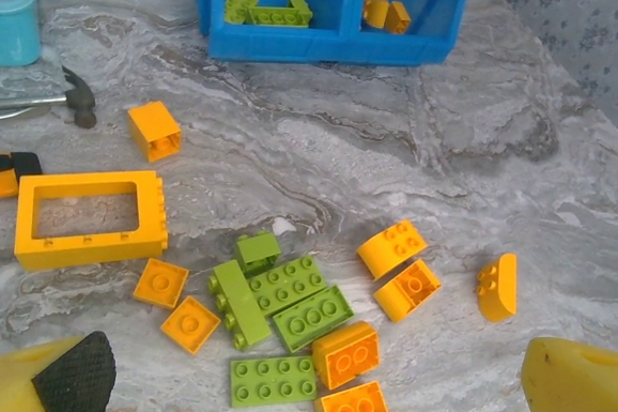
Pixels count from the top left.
Q: Which has less clearance from the photo's top edge, the green brick seen at <275, 379> or the small orange brick seen at <160, 283>?
Options: the green brick | the small orange brick
A: the small orange brick
Q: Looking at a see-through print of this image from behind, is the small orange brick seen at <160, 283> to the left or right of the green brick seen at <275, 379>?
Options: right | left
A: right
Q: If the box drawn around the small orange brick seen at <160, 283> is expanded until it covers the orange lego seen at <356, 411> too, which vertical edge of the box stays where it was, the right or left one?
Options: right | left
A: left
